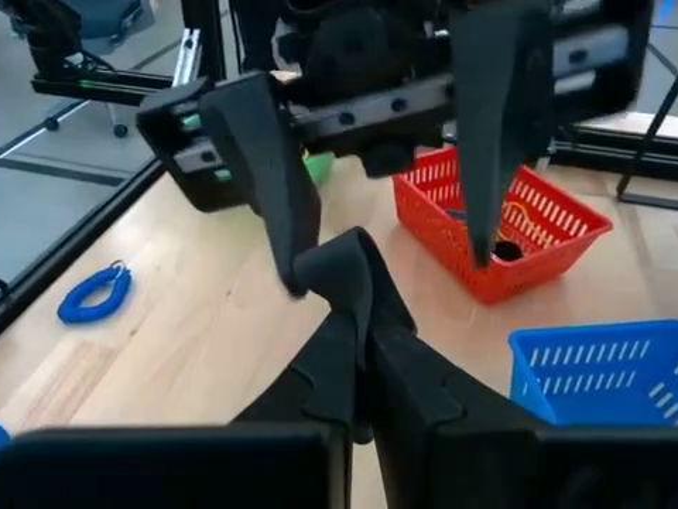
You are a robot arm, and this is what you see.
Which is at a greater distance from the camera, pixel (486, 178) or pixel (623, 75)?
pixel (623, 75)
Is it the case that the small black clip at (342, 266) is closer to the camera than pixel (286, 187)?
yes
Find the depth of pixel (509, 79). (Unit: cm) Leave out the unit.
13.4
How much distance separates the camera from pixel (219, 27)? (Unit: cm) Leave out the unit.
53.5
